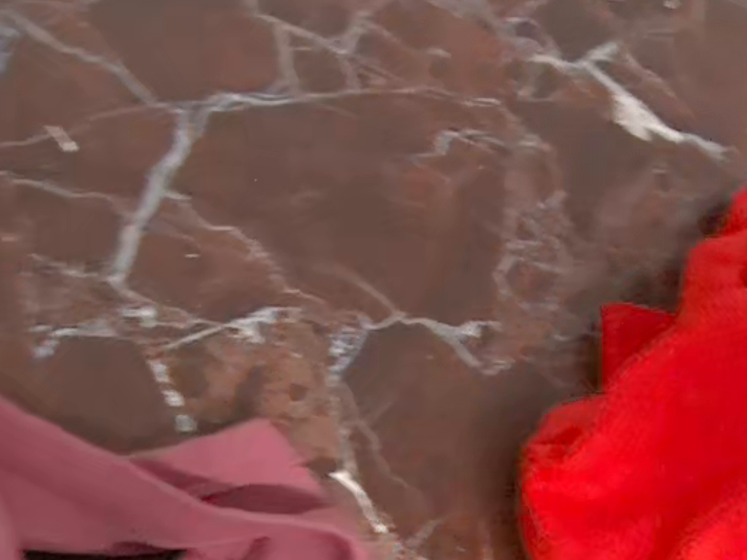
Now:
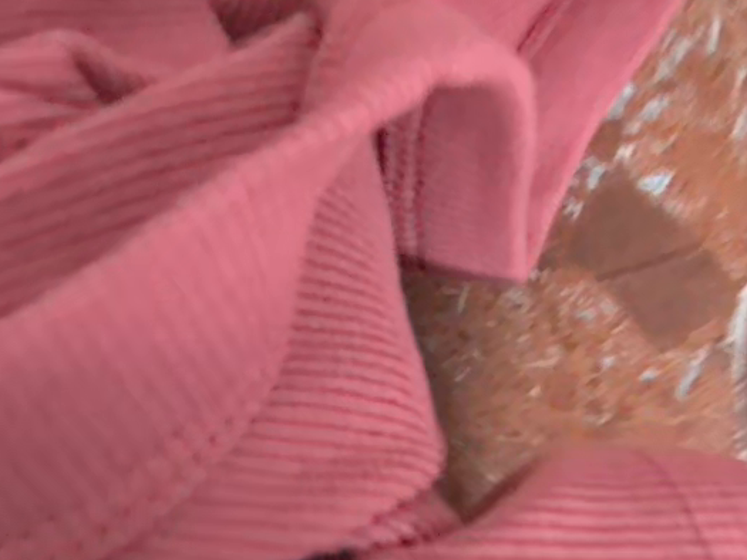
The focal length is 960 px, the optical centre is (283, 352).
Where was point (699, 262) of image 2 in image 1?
out of view
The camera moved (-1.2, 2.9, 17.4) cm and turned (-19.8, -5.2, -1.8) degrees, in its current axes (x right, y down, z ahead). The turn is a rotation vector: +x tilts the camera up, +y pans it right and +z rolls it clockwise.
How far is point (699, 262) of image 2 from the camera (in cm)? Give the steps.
Same point in image 1: out of view, so can't triangulate
Depth by eye ~ 17.3 cm
